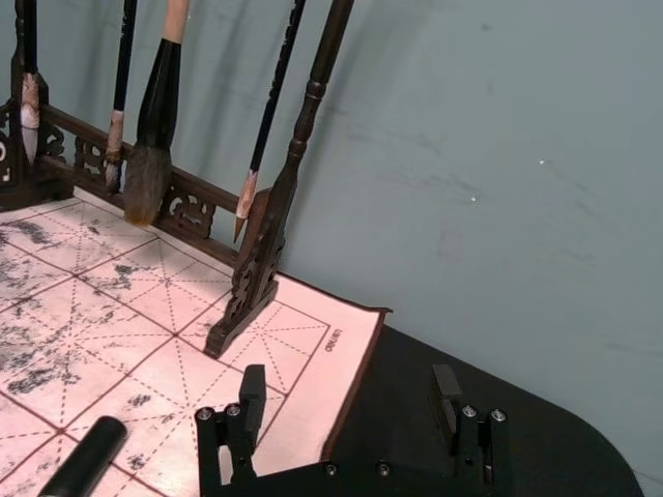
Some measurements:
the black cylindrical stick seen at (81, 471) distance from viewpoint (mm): 198
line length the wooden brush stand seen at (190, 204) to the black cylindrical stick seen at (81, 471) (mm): 195
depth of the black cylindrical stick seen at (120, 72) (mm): 291
